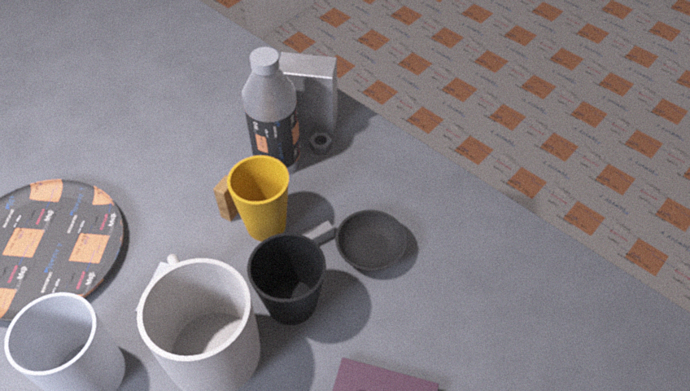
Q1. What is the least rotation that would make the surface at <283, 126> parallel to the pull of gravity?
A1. approximately 0°

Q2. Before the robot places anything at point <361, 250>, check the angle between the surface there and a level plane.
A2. approximately 0°

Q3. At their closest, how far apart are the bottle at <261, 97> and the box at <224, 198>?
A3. approximately 5 centimeters

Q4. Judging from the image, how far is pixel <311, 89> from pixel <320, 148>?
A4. approximately 8 centimeters

